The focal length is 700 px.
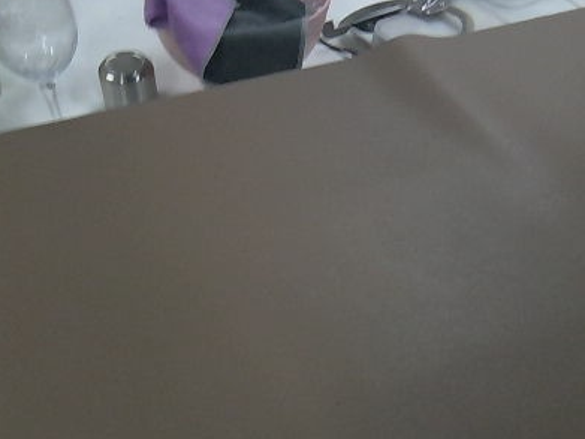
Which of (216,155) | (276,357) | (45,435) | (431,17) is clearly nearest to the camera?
(45,435)

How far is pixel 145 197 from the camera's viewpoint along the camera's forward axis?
0.449 meters

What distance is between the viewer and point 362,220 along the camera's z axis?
1.460ft

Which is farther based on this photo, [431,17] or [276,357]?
[431,17]

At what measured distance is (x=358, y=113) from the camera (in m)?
0.516

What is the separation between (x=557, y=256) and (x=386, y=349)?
0.434 feet

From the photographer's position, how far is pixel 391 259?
1.397 ft

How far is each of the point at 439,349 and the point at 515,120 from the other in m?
0.212

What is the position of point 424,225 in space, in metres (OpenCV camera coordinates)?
(0.084, 0.004, 0.446)

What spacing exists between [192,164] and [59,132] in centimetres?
10.1

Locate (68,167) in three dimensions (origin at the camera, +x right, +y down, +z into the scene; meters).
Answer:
(-0.150, -0.035, 0.465)

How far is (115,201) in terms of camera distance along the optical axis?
445 mm

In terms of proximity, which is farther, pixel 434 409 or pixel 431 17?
pixel 431 17

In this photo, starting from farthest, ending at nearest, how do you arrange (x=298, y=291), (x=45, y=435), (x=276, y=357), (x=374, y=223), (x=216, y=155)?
1. (x=216, y=155)
2. (x=374, y=223)
3. (x=298, y=291)
4. (x=276, y=357)
5. (x=45, y=435)

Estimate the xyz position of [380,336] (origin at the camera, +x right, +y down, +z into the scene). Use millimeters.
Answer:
(50, 66, 390)

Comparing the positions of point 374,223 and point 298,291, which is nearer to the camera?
point 298,291

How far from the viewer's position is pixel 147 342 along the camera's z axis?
0.378m

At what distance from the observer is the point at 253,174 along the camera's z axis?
0.467 meters

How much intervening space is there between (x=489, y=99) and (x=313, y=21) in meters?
0.202

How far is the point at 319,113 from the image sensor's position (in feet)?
1.684

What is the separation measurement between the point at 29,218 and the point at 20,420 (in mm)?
138

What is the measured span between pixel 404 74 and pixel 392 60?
0.019m

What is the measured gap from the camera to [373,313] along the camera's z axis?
399 mm
